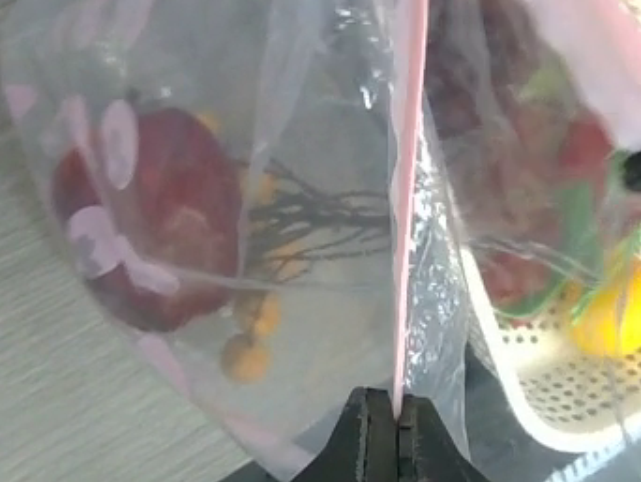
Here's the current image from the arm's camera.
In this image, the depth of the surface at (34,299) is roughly 15.5 in.
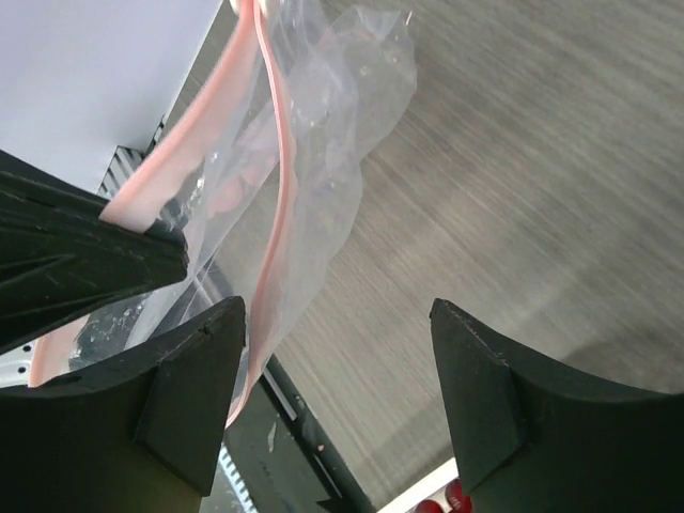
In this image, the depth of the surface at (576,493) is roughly 2.4 in.
